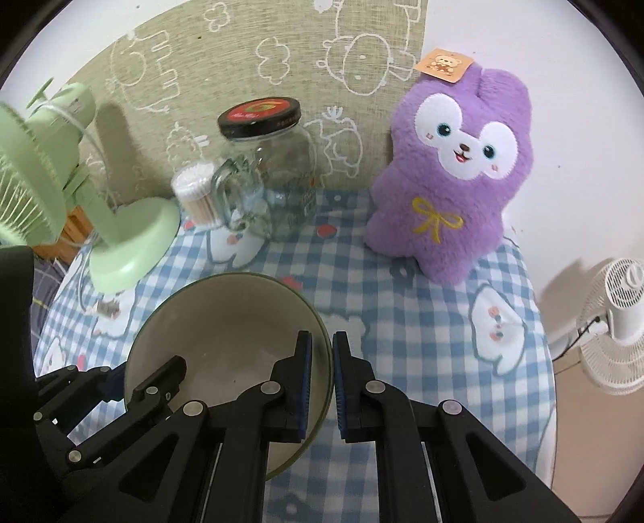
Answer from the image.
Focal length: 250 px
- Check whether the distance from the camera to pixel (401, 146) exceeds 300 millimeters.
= Nope
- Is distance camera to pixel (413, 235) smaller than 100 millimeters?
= Nope
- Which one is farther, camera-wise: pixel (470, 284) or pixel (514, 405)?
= pixel (470, 284)
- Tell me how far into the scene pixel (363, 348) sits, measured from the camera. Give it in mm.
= 198
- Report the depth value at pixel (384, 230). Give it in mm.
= 224
